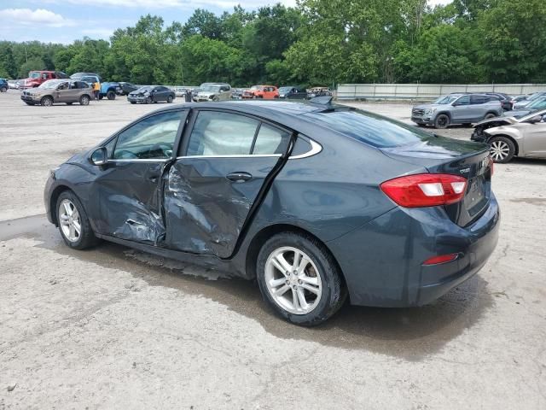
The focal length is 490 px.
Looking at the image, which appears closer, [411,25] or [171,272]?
[171,272]

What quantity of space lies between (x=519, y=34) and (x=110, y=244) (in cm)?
6133

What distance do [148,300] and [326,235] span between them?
1.72 meters

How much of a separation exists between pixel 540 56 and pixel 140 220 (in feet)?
200

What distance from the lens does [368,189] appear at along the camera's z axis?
319cm

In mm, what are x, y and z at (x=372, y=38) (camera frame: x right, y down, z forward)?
(11546, -19276, 57469)

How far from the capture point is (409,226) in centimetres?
307

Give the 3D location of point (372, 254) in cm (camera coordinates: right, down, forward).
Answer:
(64, 32, 318)

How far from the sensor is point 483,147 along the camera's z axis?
3.95 meters

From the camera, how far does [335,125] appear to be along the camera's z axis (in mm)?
3732

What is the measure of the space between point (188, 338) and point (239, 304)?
2.16 ft

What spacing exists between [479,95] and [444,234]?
2212 cm

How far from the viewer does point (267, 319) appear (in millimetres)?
3768

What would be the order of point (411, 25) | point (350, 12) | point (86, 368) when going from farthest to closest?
point (411, 25) → point (350, 12) → point (86, 368)

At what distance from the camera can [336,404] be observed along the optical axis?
108 inches

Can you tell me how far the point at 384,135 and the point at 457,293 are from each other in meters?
1.51

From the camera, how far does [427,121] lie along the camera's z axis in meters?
21.7

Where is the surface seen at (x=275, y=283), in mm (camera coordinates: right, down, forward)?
(22, 578, 3662)

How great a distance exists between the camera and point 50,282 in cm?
450

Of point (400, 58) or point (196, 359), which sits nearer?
point (196, 359)

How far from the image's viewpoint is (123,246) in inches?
217

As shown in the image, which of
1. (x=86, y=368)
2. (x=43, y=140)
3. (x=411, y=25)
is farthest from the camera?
(x=411, y=25)

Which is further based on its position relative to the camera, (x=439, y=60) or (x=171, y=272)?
(x=439, y=60)
